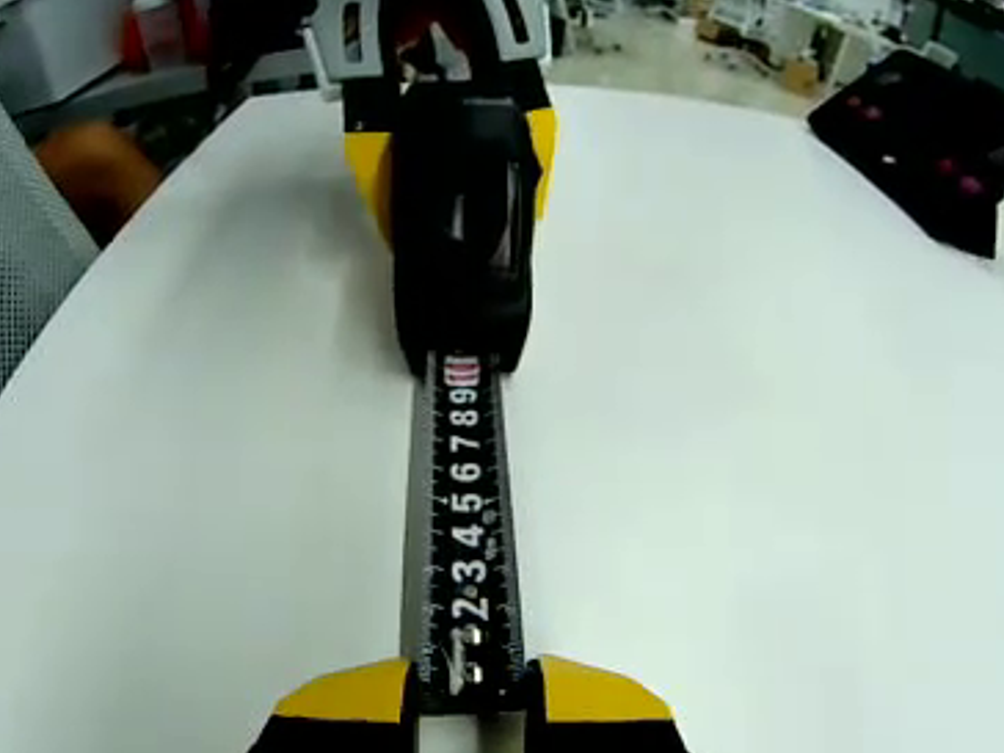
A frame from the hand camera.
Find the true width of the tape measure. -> Approximately 0.9 inches.
